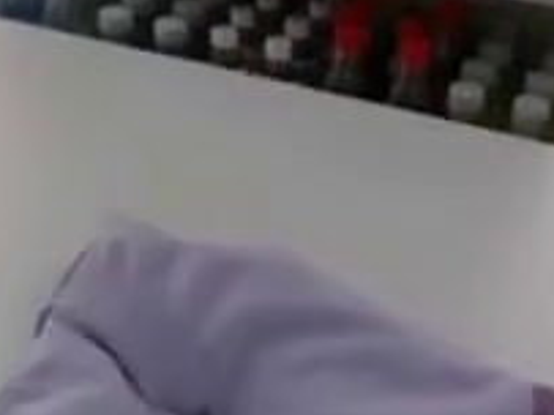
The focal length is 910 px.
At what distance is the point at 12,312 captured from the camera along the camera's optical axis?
0.28 meters

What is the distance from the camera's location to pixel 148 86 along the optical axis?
0.42m

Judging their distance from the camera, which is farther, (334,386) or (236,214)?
(236,214)

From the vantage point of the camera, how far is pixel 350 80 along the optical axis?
100.2cm

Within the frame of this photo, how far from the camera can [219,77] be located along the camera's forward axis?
0.43m

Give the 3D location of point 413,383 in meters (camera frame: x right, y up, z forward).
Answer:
(0.038, -0.048, 0.244)

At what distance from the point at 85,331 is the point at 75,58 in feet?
0.67

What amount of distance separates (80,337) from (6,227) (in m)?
0.07

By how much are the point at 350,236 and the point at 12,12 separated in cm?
92.7

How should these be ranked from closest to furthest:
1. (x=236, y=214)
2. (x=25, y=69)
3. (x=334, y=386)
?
(x=334, y=386), (x=236, y=214), (x=25, y=69)

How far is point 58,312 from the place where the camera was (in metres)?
0.27

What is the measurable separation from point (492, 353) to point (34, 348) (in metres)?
0.13

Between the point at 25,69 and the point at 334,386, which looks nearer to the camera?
the point at 334,386

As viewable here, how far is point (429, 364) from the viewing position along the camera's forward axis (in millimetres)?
240

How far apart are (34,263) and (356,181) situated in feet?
0.41

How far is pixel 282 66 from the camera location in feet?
3.37

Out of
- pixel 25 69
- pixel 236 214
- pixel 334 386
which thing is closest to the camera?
pixel 334 386

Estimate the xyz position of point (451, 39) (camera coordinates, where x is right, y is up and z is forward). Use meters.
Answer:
(0.204, 0.193, 1.038)

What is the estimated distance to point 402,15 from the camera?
3.417 ft

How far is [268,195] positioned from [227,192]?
0.051ft

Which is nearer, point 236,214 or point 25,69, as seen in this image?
point 236,214

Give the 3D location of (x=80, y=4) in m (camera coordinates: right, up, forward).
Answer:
(-0.235, 0.246, 1.140)

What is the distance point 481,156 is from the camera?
372mm
